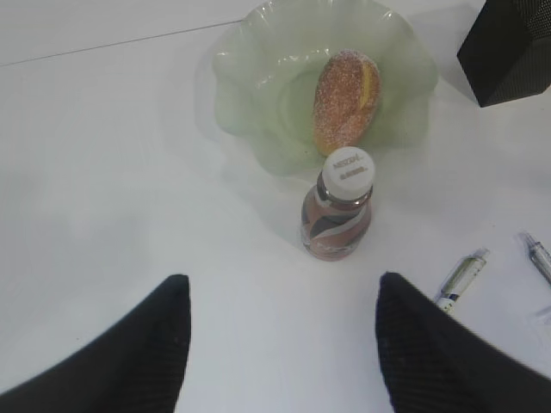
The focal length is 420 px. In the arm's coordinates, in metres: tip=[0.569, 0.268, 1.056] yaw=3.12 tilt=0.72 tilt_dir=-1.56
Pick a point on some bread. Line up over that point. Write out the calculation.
Bread: pixel (349, 83)
Spot straight below the gripper: (285, 335)
Gap right in the picture ≈ 0.058 m
Gap up in the picture ≈ 0.222 m
Picture right, in the arm's axes = (cos(yaw), sin(yaw)) = (cos(3.12), sin(3.12)) = (-1.000, 0.022)
Picture up, in the arm's axes = (-sin(yaw), cos(yaw)) = (-0.022, -1.000)
Move = gap right × picture right + gap up × picture up = 0.058 × (-1.000, 0.022) + 0.222 × (-0.022, -1.000) = (-0.063, -0.221) m
Target = tip + move = (0.569, 0.268) + (-0.063, -0.221) = (0.506, 0.047) m
Distance to move = √((-0.063)² + (-0.221)²) = 0.230 m
Already lined up (within 0.02 m)? 0.230 ≥ 0.02, so no
